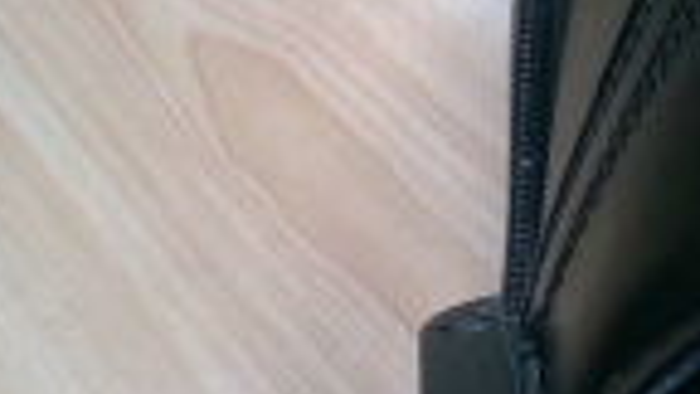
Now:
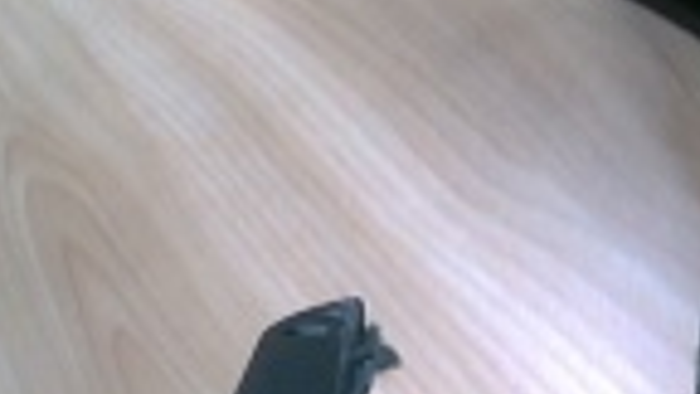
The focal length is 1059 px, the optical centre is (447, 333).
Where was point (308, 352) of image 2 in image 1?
on the gripper
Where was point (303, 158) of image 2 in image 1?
out of view
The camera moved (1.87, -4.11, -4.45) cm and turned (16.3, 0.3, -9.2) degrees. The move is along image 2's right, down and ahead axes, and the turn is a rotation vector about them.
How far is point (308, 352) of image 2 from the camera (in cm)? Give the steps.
In image 1: it moves with the camera, so can't triangulate
Depth: about 9.2 cm
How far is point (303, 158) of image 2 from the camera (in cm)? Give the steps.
In image 1: out of view, so can't triangulate
Depth: about 34.4 cm
